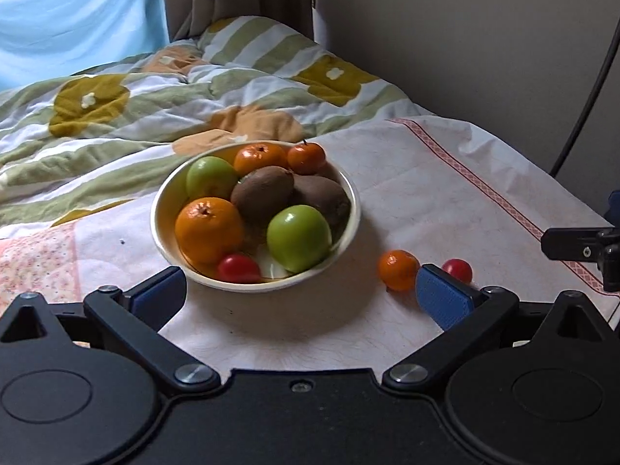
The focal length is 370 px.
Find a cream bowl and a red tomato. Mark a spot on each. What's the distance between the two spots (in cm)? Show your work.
Cream bowl: at (352, 212), depth ≈ 33.5 cm
Red tomato: at (238, 268), depth ≈ 28.6 cm
Difference across the image ≈ 10.7 cm
Depth difference = 33.5 - 28.6 = 4.9 cm
Distance = sqrt(difference across the image^2 + depth difference^2) = sqrt(10.7^2 + 4.9^2) = 11.8 cm
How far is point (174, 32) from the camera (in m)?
1.266
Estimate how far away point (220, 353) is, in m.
0.261
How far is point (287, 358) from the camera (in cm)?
25.9
